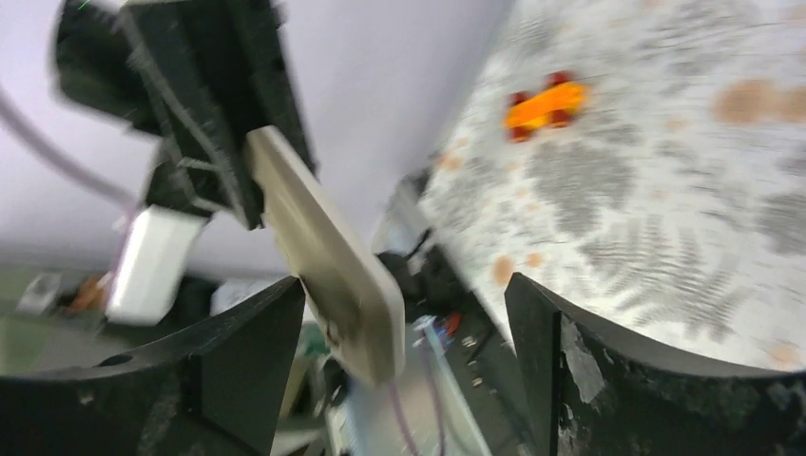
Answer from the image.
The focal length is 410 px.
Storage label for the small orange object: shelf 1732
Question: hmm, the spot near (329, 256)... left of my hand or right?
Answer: left

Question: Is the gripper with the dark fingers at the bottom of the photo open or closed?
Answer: The gripper is open.

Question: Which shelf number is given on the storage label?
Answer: The label gives shelf 1732.

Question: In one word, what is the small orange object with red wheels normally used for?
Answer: Play

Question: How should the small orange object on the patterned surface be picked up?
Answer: Gently, by its body

